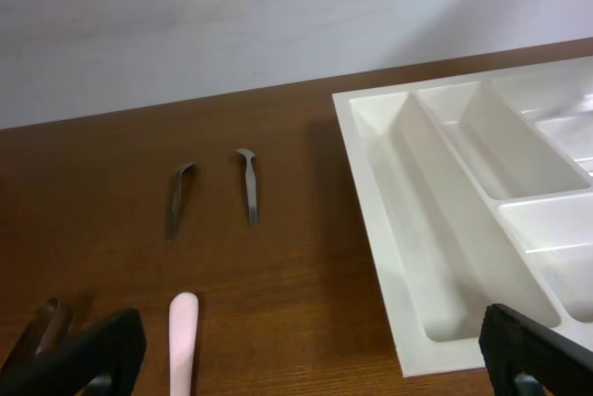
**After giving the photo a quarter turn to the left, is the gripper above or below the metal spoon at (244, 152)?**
above

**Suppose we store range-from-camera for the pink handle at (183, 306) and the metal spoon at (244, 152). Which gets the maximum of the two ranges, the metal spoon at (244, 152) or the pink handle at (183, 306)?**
the metal spoon

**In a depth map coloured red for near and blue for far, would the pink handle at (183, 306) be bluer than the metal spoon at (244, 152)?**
no

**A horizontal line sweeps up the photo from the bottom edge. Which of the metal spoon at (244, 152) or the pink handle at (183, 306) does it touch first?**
the pink handle

